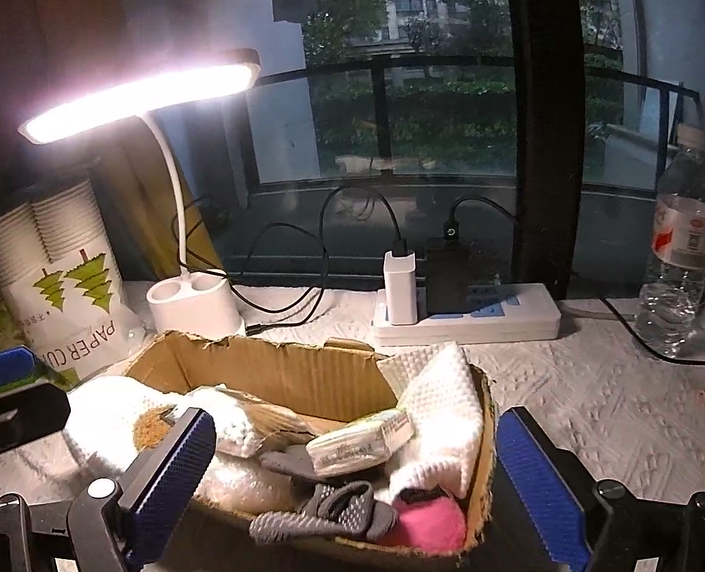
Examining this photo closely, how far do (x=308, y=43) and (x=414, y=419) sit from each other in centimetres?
46.1

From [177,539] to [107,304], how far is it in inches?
9.98

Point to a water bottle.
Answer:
(678,264)

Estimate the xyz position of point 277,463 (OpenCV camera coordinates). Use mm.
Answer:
(-43, 101, 198)

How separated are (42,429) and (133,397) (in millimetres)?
168

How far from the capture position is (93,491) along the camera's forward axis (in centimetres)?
6.1

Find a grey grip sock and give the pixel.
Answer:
(324, 517)

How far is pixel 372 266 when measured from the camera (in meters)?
0.516

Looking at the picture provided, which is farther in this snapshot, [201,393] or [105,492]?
[201,393]

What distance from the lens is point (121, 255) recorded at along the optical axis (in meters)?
0.494

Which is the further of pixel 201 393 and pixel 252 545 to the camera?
pixel 201 393

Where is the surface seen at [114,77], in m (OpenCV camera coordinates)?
(-0.131, -0.117, 0.156)

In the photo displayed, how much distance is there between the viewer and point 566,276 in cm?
43.1

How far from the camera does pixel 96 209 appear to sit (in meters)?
0.326

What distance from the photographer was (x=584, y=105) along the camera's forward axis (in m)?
0.331

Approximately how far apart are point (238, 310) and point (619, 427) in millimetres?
386

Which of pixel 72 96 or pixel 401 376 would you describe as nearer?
pixel 72 96

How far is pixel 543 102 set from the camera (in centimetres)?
34.6

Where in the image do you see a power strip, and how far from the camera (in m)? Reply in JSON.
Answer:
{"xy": [467, 319], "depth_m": 0.347}

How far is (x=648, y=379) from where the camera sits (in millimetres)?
263
